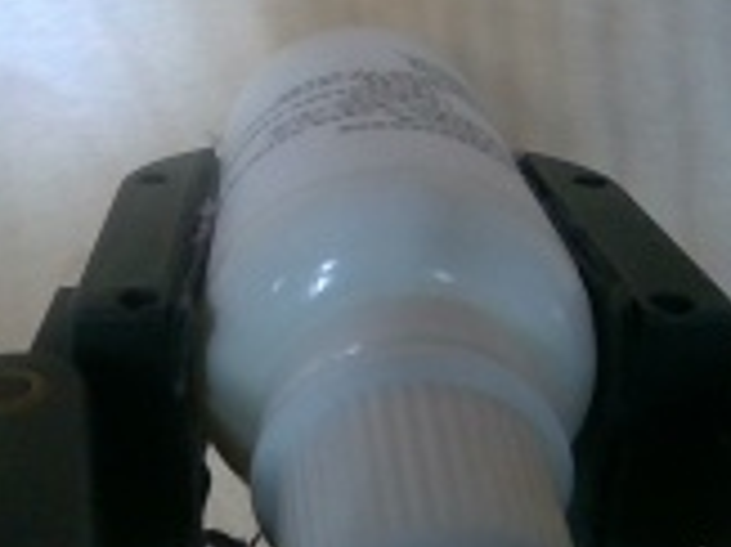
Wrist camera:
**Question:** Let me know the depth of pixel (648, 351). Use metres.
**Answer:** around 0.079 metres

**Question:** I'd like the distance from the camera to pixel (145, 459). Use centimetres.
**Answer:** around 7.9 centimetres

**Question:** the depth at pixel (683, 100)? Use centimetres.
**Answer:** around 14.3 centimetres

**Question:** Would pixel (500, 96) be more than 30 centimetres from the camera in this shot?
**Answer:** no

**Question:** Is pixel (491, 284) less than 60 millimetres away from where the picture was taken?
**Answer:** no

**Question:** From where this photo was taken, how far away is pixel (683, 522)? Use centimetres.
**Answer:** around 8.4 centimetres

